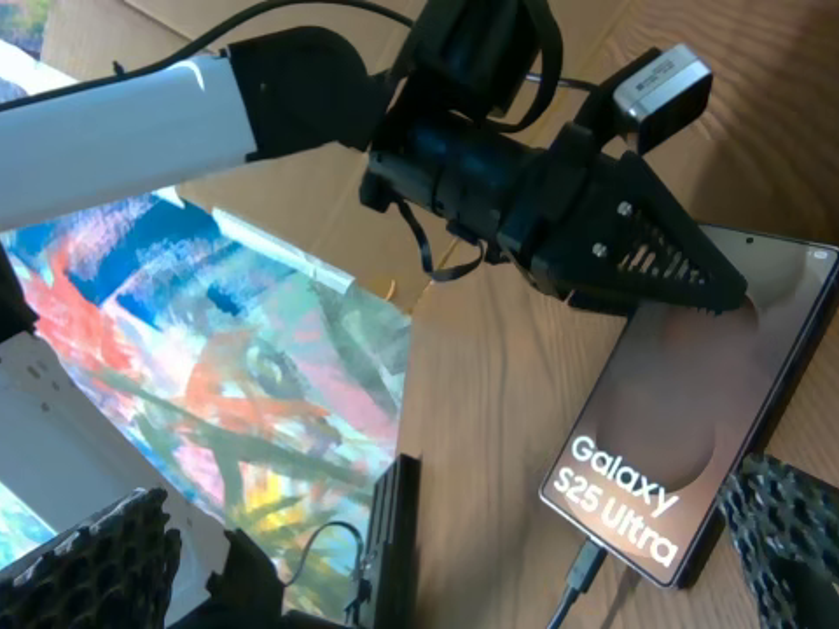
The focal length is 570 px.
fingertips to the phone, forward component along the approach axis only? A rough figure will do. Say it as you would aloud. Seventeen centimetres.
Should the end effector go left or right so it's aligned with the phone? Right.
